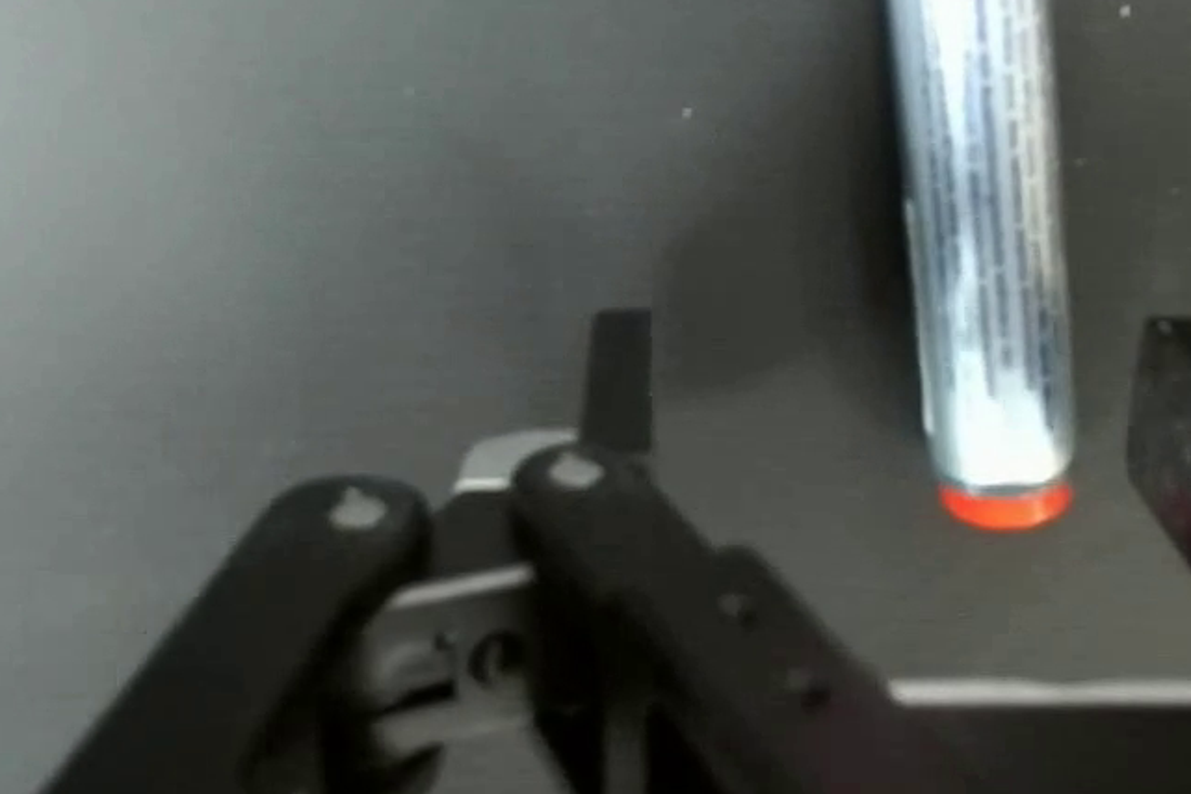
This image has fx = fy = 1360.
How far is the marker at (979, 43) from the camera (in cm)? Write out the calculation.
Real size ≈ 1.8 cm
Edge pixels: (891, 49), (1051, 39)
Size in the image = √((1051 − 891)² + (49 − 39)²) = 160 px
Depth = focal length × real size / size in the image = 1360 × 1.8 / 160 = 15.3 cm
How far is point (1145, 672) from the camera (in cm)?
20.6
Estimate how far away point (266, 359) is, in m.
0.173
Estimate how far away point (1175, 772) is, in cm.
8.9
